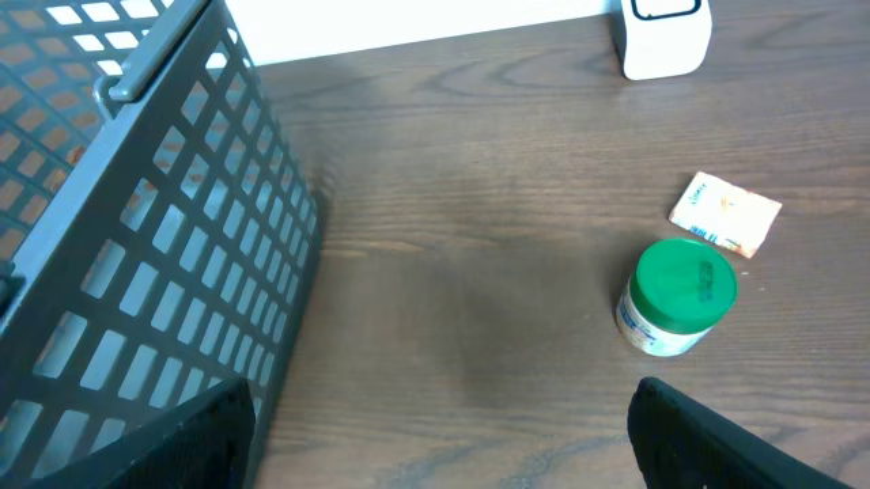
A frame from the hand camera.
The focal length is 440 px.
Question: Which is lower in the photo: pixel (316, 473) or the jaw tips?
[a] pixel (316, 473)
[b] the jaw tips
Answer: [a]

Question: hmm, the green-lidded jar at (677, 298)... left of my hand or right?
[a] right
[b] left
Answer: [a]

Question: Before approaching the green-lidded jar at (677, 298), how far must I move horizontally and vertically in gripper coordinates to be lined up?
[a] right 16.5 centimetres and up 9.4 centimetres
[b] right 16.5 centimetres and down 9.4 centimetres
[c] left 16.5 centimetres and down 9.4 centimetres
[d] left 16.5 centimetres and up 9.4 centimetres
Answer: [b]

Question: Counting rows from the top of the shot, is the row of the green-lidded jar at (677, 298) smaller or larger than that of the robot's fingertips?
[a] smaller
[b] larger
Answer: [a]

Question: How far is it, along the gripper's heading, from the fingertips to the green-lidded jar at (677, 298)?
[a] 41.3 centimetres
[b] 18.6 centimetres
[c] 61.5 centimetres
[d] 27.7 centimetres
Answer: [b]

